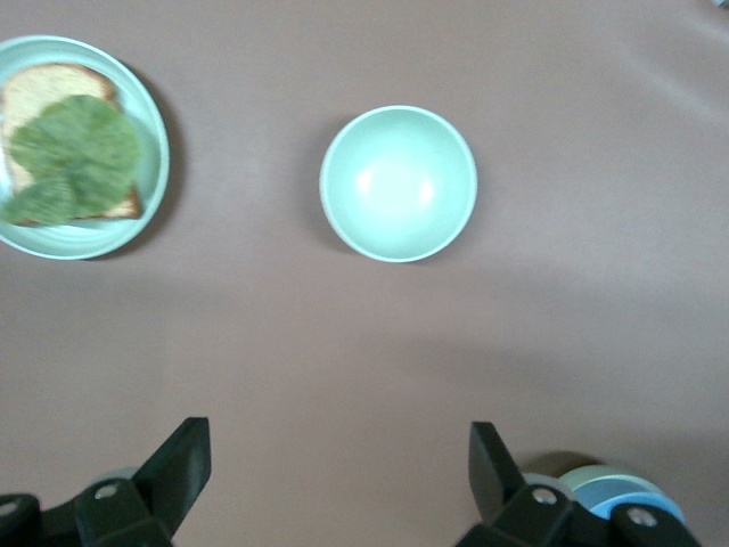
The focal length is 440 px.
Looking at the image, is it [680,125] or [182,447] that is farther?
[680,125]

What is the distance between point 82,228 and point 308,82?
0.264 m

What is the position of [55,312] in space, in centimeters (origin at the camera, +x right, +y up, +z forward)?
(-32.0, -3.5, 44.7)

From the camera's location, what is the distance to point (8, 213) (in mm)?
396

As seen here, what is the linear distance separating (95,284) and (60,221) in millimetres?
75

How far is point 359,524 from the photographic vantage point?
487 mm

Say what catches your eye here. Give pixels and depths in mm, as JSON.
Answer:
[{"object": "lone green bowl", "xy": [398, 184], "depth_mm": 428}]

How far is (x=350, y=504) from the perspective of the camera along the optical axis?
484 mm

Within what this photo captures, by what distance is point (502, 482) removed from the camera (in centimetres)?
11.4

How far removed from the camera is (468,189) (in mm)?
392

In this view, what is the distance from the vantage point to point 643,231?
45.5 cm

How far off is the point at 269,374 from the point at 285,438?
0.239 ft

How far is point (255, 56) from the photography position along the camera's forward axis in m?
0.420

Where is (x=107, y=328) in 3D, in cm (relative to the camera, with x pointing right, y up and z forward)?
(-26.8, -5.2, 45.1)

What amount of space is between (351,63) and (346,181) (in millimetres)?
117

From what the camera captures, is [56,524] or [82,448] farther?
[82,448]

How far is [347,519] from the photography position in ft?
1.594
